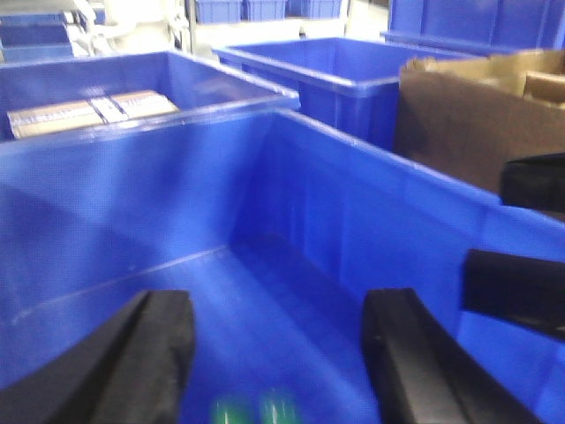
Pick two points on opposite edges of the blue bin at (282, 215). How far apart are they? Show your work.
True span ~ 29.3 cm
Edges: (282, 110), (282, 397)
Apparent span = 397 - 110 = 287 px
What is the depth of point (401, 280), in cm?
35.5
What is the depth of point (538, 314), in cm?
15.6
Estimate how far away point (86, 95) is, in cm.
82.5
